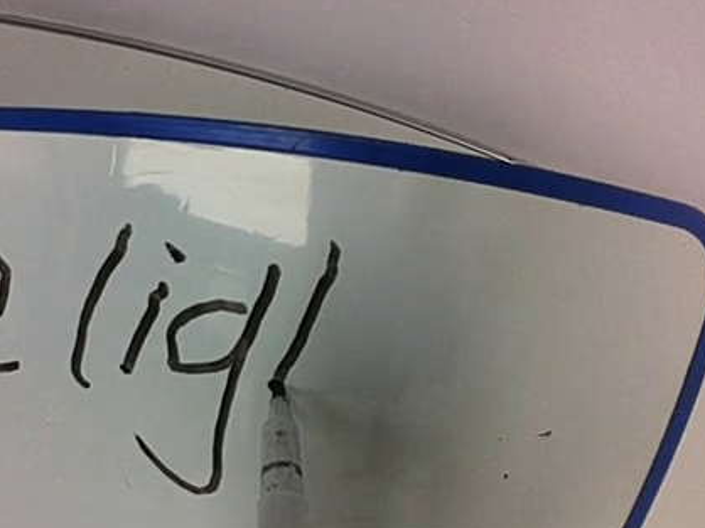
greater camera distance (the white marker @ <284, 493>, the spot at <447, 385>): the spot at <447, 385>
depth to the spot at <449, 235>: 13.4 cm
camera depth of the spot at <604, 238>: 13.5 cm
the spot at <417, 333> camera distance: 13.9 cm
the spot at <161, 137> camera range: 12.7 cm
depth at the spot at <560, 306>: 13.9 cm
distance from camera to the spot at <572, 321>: 14.0 cm
